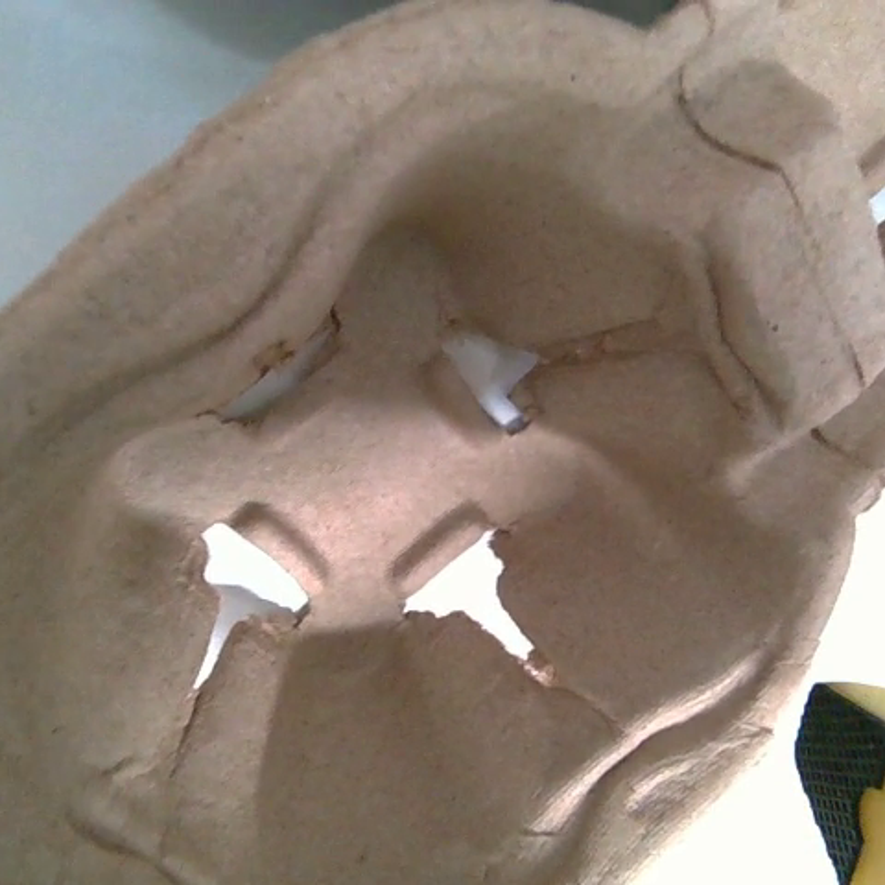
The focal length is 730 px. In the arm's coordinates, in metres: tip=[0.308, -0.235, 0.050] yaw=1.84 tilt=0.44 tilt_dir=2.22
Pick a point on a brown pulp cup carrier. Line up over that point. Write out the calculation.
Brown pulp cup carrier: pixel (607, 207)
Where the gripper would land: (422, 681)
Gap right in the picture ≈ 0.018 m
Gap up in the picture ≈ 0.062 m
Picture right, in the arm's axes = (cos(yaw), sin(yaw)) = (cos(1.84), sin(1.84)) = (-0.266, 0.964)
Picture up, in the arm's axes = (-sin(yaw), cos(yaw)) = (-0.964, -0.266)
Move = gap right · picture right + gap up · picture up = 0.018 · (-0.266, 0.964) + 0.062 · (-0.964, -0.266) = (-0.065, 0.001) m
New position = tip + move = (0.308, -0.235) + (-0.065, 0.001) = (0.243, -0.234) m
Distance to move = √((-0.065)² + 0.001²) = 0.065 m
Already lined up (within 0.02 m)? 0.065 ≥ 0.02, so no
